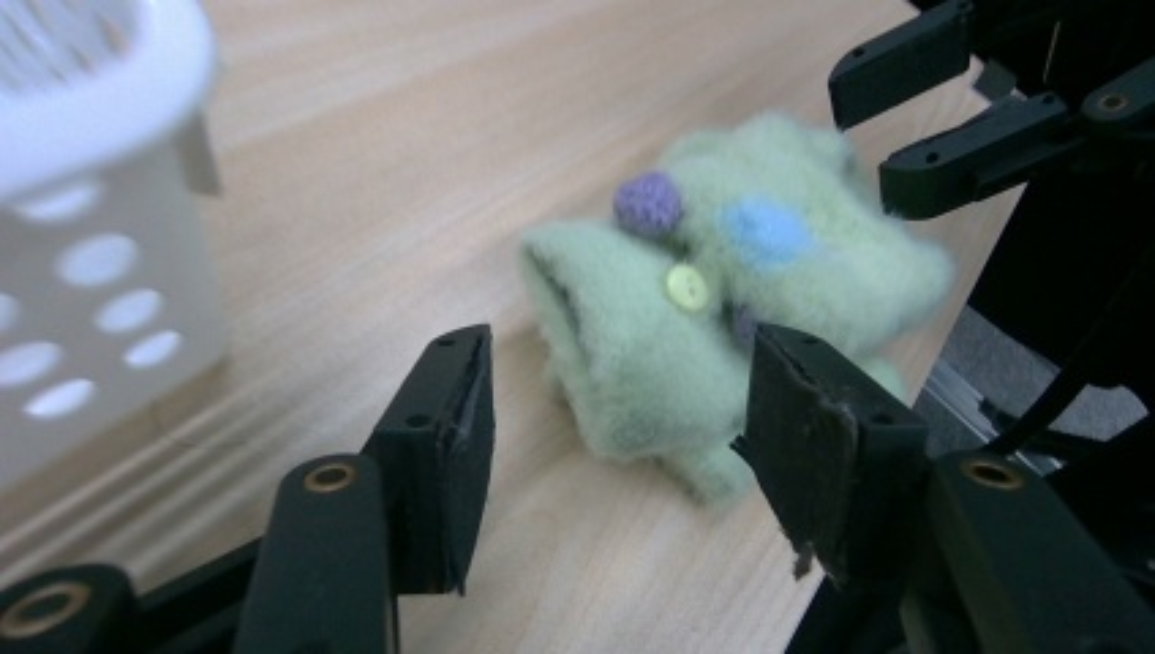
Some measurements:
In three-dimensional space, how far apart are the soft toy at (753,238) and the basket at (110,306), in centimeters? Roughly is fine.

12 cm

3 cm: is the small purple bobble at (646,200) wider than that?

no

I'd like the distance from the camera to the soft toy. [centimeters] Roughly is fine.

14 cm

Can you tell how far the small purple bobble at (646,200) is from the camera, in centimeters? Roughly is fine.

14 cm

